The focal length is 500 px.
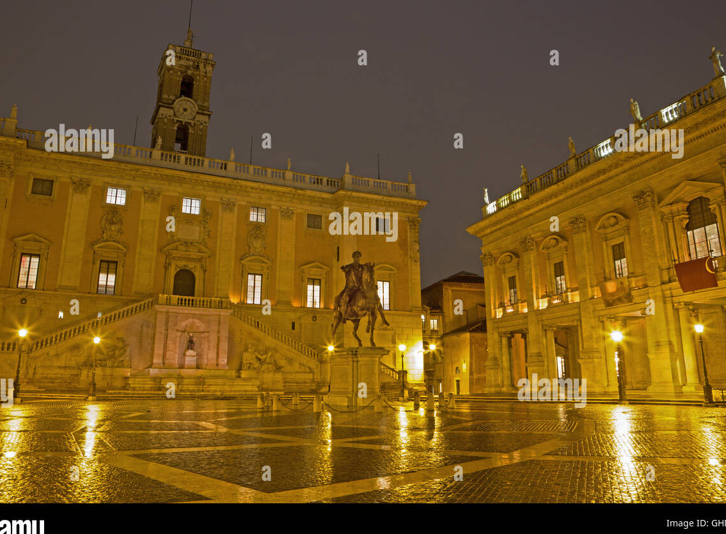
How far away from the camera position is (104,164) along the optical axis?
34.1m

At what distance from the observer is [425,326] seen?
48.0 meters

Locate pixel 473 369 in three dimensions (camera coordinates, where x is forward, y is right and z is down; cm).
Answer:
(4220, 929, 863)

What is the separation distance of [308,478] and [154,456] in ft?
8.63

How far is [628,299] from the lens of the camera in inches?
967

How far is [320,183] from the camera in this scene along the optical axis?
41025 millimetres

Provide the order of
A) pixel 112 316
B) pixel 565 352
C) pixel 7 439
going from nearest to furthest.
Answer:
pixel 7 439 < pixel 112 316 < pixel 565 352

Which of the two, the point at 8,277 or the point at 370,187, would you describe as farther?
the point at 370,187

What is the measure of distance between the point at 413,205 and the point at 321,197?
779 centimetres

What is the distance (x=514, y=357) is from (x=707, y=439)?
27.3 m

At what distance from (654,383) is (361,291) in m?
15.1

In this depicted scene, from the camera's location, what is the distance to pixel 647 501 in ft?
12.6

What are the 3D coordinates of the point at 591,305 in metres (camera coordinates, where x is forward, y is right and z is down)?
(26.70, 12.25, 2.05)

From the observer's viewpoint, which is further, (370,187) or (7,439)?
(370,187)

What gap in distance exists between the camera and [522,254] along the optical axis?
32236mm

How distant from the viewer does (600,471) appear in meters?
5.36

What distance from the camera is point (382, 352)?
16232 millimetres

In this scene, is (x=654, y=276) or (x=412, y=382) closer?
(x=654, y=276)

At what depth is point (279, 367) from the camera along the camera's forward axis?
31753 mm

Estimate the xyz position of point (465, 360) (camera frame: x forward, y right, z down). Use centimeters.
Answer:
(4303, 882, 804)

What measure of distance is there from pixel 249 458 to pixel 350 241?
3394cm

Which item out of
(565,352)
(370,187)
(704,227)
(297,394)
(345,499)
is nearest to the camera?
(345,499)

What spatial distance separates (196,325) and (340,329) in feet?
34.9
